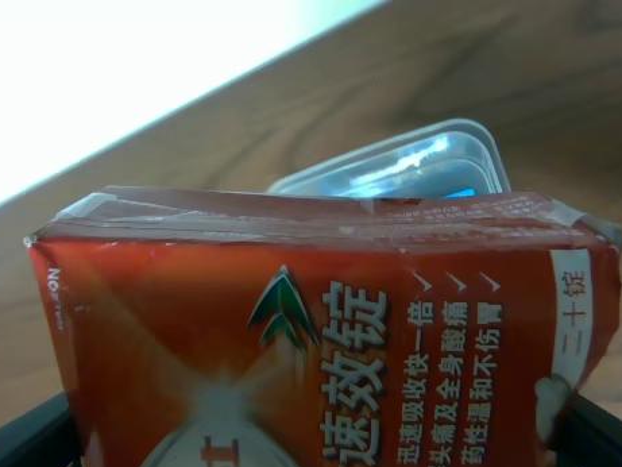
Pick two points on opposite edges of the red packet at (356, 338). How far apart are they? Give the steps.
Actual size ≈ 8.1 cm
Endpoints: (52, 335), (609, 342)
Apparent size = √((609 - 52)² + (342 - 335)²) = 557 px
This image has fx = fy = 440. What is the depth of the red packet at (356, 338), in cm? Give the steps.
Distance = focal length × actual size / apparent size = 440 × 8.1 / 557 = 6.4 cm
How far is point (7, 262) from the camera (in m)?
0.502
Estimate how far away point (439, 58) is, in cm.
33.7
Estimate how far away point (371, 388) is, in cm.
6.3
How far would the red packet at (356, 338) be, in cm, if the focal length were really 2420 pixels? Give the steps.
Distance = focal length × actual size / apparent size = 2420 × 8.1 / 557 = 35.2 cm
